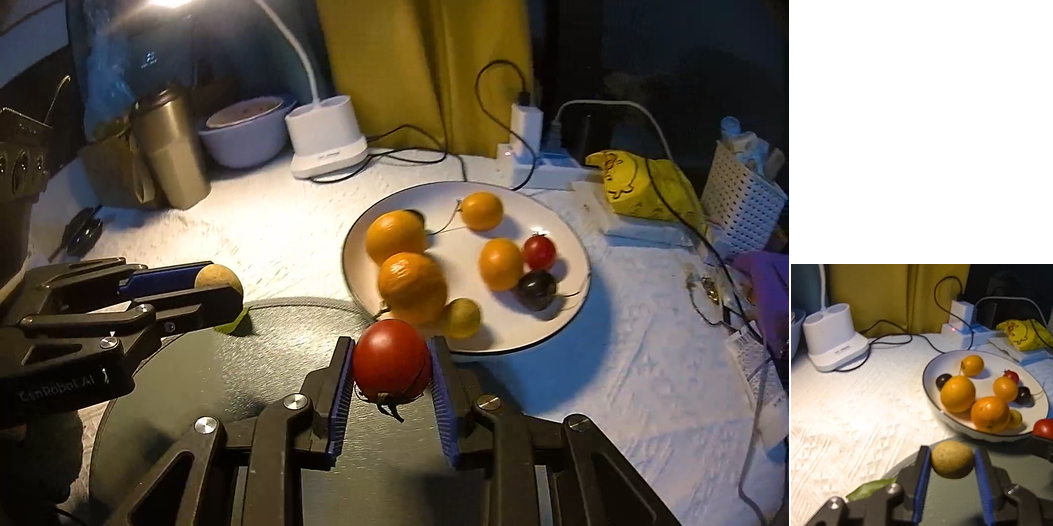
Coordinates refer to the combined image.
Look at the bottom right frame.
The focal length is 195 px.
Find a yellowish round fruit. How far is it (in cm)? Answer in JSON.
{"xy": [952, 458], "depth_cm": 10.8}
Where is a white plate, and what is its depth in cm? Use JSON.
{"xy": [1030, 415], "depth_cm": 25.2}
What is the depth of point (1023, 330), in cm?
36.2
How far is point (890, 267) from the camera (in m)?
0.26
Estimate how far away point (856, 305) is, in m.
0.29
